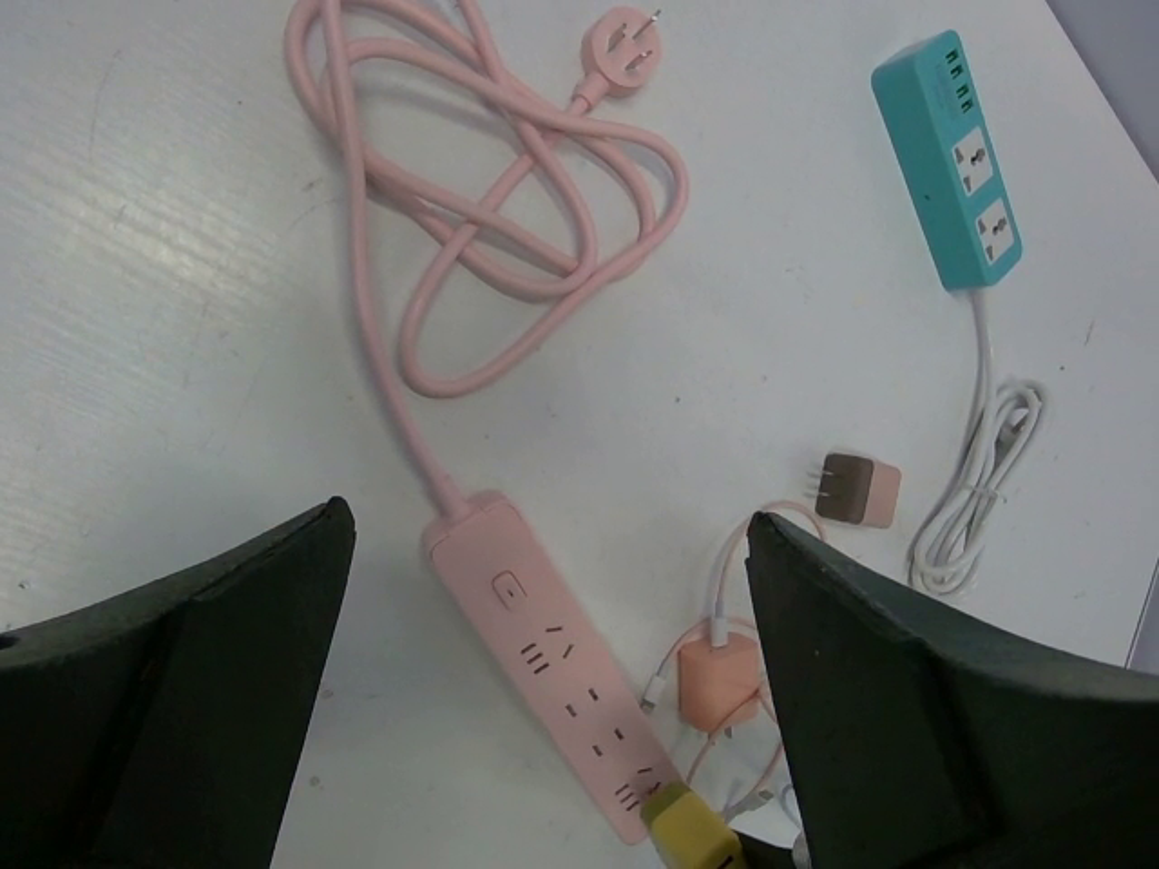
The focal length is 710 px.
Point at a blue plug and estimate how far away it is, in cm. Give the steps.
Pixel: (924, 89)
Opposite edges: (911, 47), (990, 284)
Span in the image = sqrt((990 - 911)^2 + (284 - 47)^2) = 250 px
Actual span ≈ 15.8 cm
Distance = focal length * actual span / span in the image = 710 * 15.8 / 250 = 44.9 cm
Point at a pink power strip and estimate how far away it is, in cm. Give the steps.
Pixel: (489, 556)
Opposite edges: (520, 693), (601, 638)
Span in the image = sqrt((601 - 520)^2 + (693 - 638)^2) = 98 px
Actual span ≈ 4.6 cm
Distance = focal length * actual span / span in the image = 710 * 4.6 / 98 = 33.3 cm
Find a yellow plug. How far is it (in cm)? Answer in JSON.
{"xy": [690, 833], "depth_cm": 31.5}
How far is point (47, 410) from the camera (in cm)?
25.0
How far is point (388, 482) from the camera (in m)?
0.31
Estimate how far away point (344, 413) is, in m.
0.30
